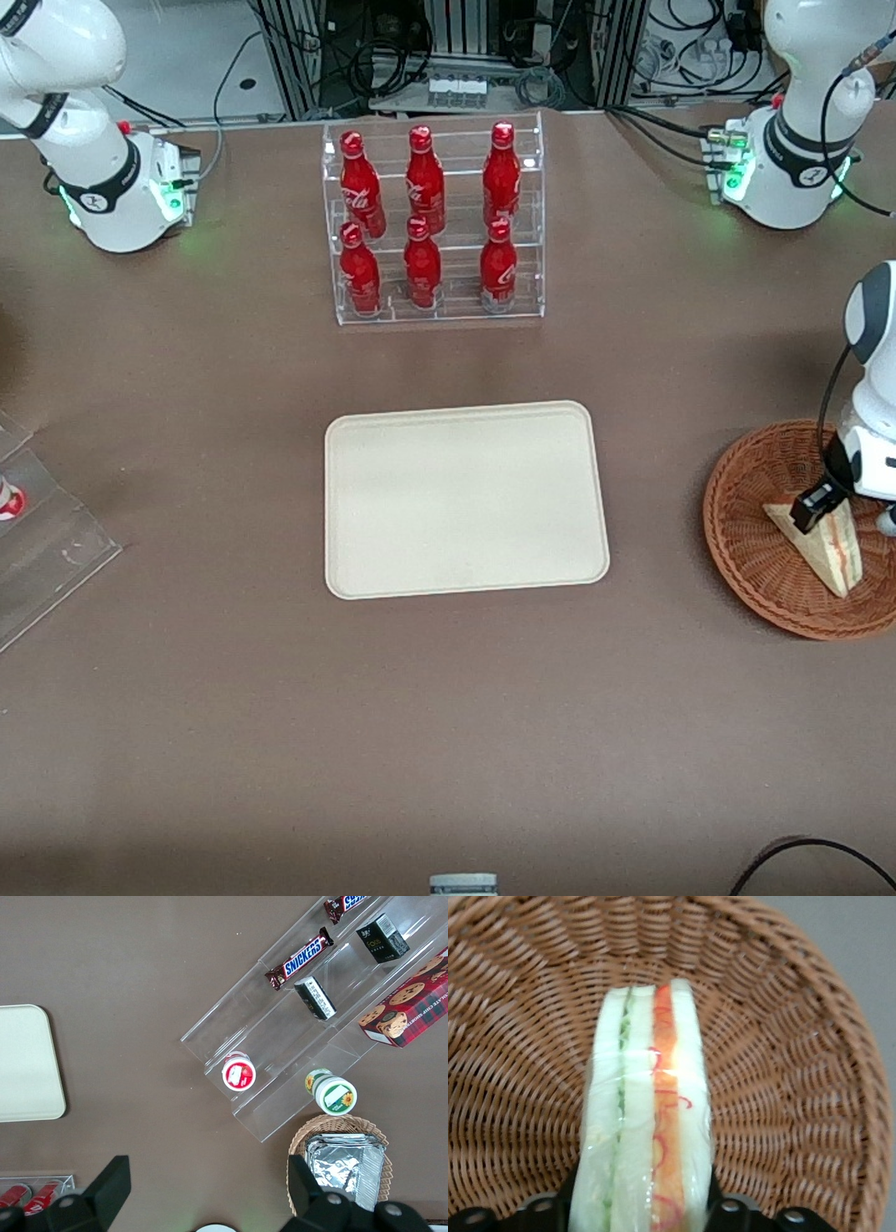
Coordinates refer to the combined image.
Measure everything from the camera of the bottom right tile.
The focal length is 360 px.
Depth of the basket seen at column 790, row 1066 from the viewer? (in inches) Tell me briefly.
Estimated at 8.9 inches.

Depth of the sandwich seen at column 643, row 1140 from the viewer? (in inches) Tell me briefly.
Estimated at 5.0 inches.

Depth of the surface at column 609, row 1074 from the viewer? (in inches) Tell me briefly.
Estimated at 5.5 inches.

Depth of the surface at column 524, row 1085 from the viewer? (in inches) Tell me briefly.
Estimated at 8.4 inches.

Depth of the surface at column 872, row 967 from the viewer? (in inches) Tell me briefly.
Estimated at 10.2 inches.

